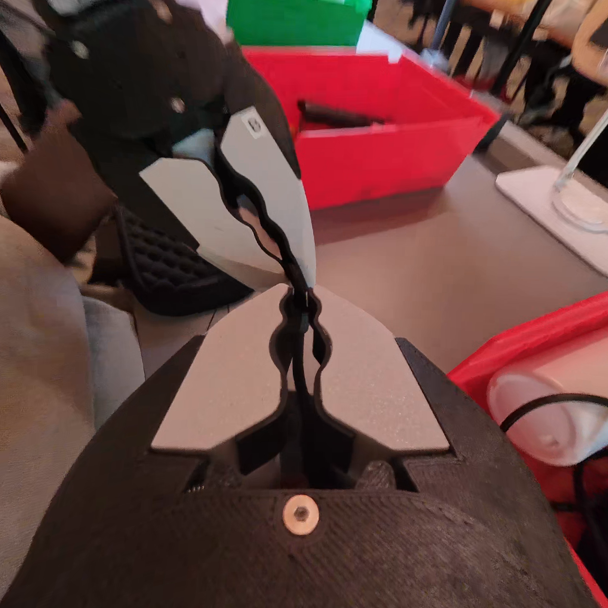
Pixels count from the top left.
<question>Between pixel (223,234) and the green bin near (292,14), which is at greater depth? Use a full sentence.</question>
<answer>Depth comparison of pixel (223,234) and the green bin near (292,14): the farther is the green bin near (292,14).</answer>
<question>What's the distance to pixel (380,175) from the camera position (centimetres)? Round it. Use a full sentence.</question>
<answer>Looking through the camera, pixel (380,175) is about 38 centimetres away.</answer>
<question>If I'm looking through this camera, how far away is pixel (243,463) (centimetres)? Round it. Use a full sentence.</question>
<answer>Looking through the camera, pixel (243,463) is about 7 centimetres away.</answer>
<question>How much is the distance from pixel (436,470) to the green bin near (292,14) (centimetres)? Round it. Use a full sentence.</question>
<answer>The distance separating pixel (436,470) and the green bin near (292,14) is roughly 86 centimetres.</answer>
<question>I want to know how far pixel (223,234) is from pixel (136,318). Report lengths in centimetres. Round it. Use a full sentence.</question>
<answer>The distance of pixel (223,234) from pixel (136,318) is about 17 centimetres.</answer>
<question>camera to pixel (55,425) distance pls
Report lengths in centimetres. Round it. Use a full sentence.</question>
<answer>Seen from the camera, pixel (55,425) lies at a depth of 15 centimetres.</answer>
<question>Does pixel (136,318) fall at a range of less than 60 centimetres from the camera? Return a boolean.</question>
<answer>true</answer>
